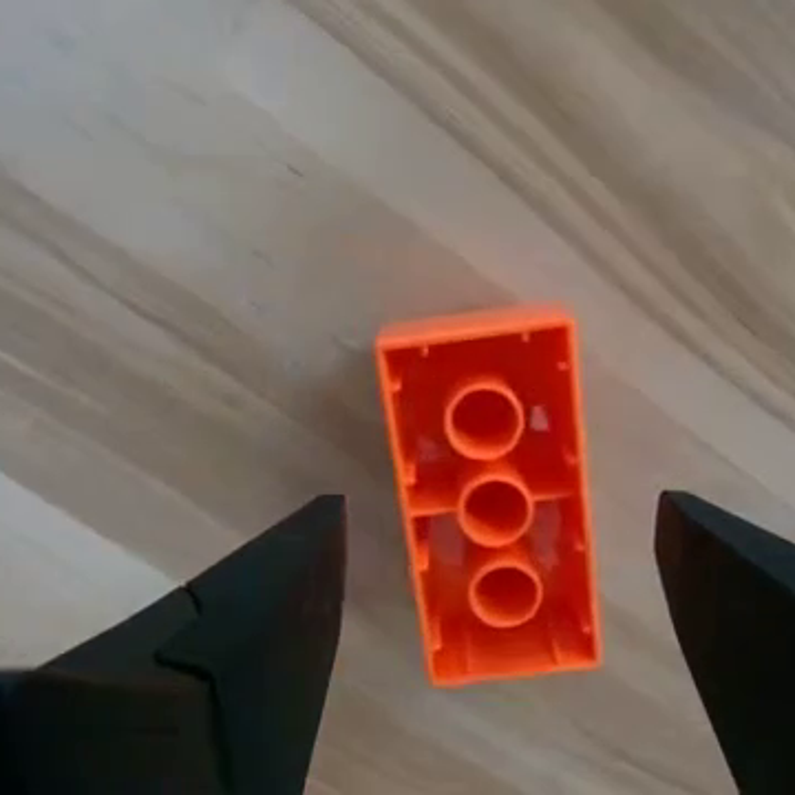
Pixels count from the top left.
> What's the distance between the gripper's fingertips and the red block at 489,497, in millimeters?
16 millimeters
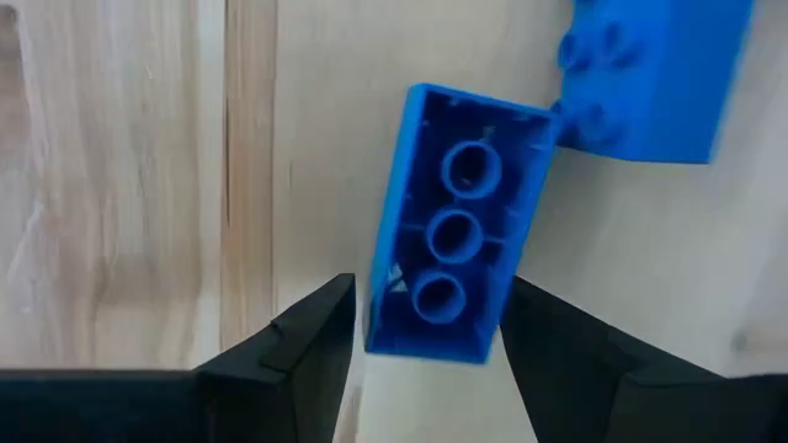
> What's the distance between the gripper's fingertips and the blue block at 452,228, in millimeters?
23 millimeters
